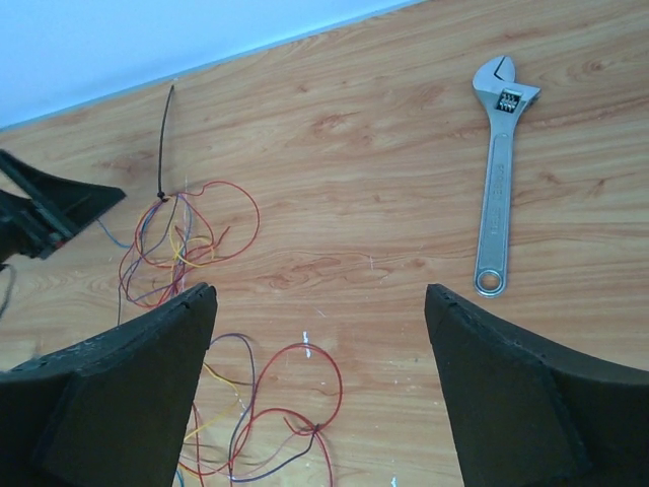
Tell me: point (356,107) or point (176,131), which is nearer the camera?
Point (356,107).

distance point (176,131) and point (356,107)
27.6 cm.

From where this photo was taken, how far away is point (578,310)?
31.6 cm.

depth from camera for point (359,268)
39.9 cm.

What's the distance to point (348,250) from the camera position?
41.0 cm.

Is point (227,437) more remote from the camera than point (603,324)?
Yes.

What's the straight distance from point (227,437) over to point (578,310)?
34.1 cm.

